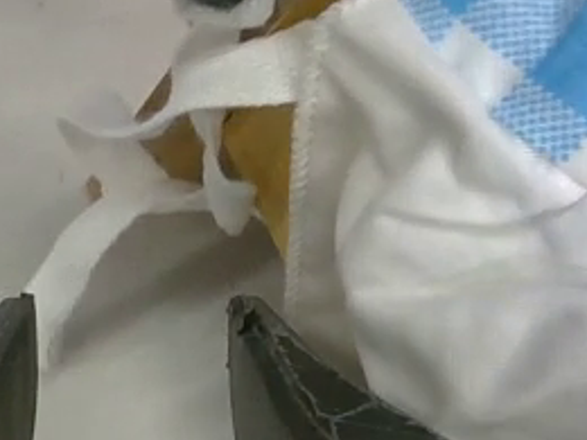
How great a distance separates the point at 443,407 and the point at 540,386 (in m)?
0.011

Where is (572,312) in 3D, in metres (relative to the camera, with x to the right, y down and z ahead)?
(0.026, 0.009, 0.089)

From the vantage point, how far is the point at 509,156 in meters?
0.092

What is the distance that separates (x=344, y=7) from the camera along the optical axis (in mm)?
102

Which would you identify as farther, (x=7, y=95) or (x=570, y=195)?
(x=7, y=95)

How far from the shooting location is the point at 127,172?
16.4 centimetres

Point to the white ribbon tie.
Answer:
[202, 86]

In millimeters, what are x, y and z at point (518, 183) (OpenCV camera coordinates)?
(22, -4, 91)

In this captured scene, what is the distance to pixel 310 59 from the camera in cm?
10.6

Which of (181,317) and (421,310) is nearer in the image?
(421,310)

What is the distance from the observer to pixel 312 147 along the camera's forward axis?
111mm

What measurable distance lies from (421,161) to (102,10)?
133mm

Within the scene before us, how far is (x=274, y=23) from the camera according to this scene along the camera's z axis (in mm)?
110

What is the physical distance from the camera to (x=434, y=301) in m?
0.097

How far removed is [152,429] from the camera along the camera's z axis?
0.607 ft

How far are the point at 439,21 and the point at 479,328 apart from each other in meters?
0.034

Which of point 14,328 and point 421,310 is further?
point 14,328
